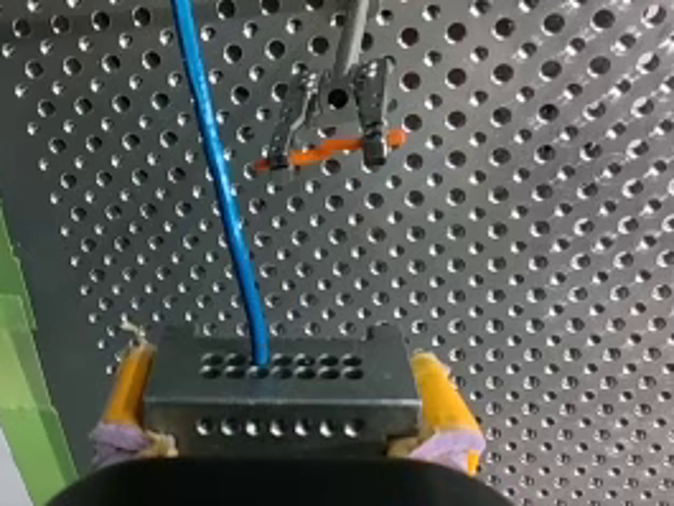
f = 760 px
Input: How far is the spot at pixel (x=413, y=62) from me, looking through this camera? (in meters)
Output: 0.350
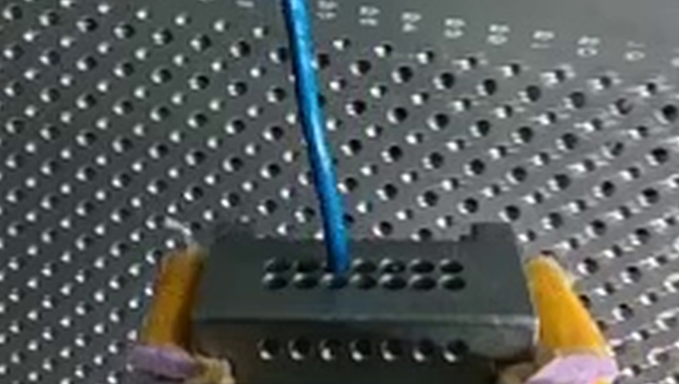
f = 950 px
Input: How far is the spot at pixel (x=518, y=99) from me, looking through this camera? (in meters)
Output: 0.433
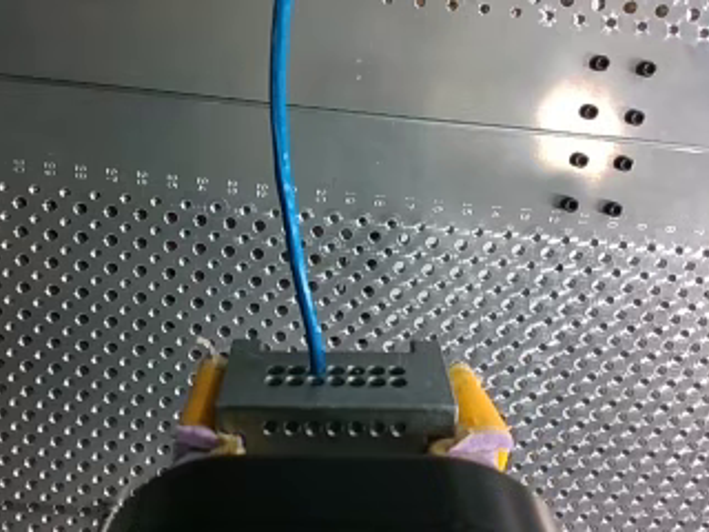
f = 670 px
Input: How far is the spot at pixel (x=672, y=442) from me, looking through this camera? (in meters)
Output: 0.516
